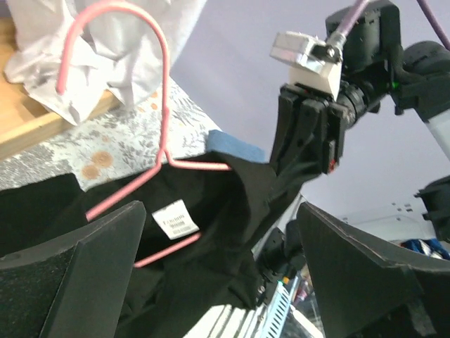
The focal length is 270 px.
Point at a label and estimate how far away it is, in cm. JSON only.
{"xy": [172, 218], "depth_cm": 25.2}
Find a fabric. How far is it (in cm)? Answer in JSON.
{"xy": [219, 141], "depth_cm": 74.6}
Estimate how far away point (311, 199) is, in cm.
89.8
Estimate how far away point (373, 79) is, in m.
0.315
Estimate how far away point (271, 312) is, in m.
0.566
